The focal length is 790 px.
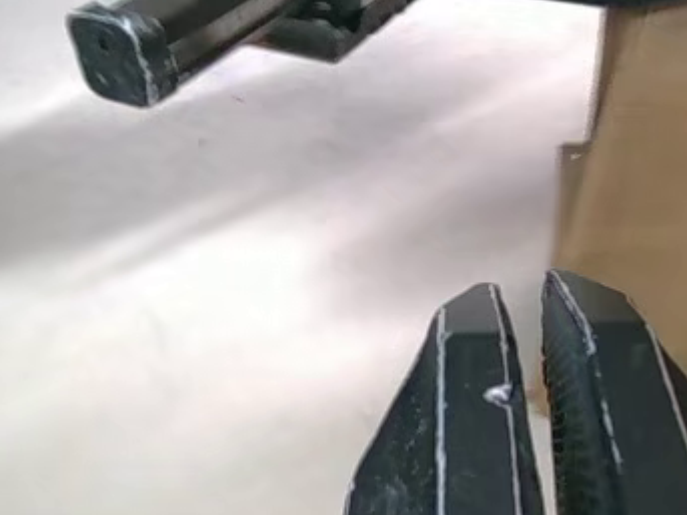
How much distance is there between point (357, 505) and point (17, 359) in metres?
0.158

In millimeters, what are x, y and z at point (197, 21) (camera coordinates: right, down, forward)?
(-21, -34, 115)

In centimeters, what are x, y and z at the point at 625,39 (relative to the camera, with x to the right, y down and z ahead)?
(4.1, -3.2, 11.1)

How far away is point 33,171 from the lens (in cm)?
26.1

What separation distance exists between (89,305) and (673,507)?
17.8 cm

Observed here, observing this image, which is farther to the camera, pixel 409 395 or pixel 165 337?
pixel 165 337

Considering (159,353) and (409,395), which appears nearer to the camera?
(409,395)

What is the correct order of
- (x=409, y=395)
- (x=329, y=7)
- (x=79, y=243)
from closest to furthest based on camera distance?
(x=409, y=395), (x=329, y=7), (x=79, y=243)

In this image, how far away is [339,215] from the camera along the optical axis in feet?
0.721

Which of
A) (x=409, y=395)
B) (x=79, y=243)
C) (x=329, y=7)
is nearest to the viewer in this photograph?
(x=409, y=395)

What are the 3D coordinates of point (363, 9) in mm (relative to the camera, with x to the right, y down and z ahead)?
(4, -49, 155)

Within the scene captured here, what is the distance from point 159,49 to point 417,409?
0.220 ft

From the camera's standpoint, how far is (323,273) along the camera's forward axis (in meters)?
0.206

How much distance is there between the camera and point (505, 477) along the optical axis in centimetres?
6.3

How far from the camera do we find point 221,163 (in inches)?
9.72

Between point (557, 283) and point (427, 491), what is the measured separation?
0.107ft

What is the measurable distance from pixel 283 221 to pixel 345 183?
2.1 centimetres

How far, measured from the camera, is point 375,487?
2.67 inches

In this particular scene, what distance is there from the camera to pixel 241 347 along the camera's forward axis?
0.634 feet

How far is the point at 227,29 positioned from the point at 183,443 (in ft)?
0.307

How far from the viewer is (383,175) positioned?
22.8cm

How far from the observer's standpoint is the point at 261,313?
20.0cm
